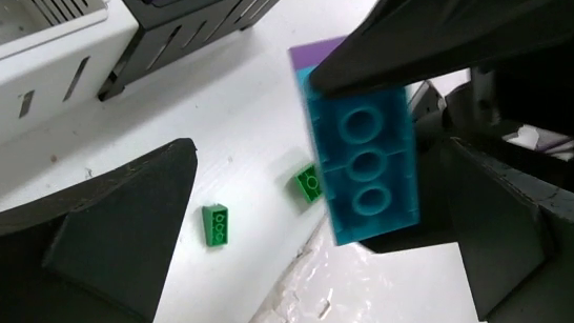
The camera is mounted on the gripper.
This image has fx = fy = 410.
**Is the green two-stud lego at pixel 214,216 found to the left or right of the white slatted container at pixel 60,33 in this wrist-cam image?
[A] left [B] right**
B

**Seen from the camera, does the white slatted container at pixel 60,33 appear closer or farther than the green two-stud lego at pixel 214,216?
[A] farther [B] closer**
B

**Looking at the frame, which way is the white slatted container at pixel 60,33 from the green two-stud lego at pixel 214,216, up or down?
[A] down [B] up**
B

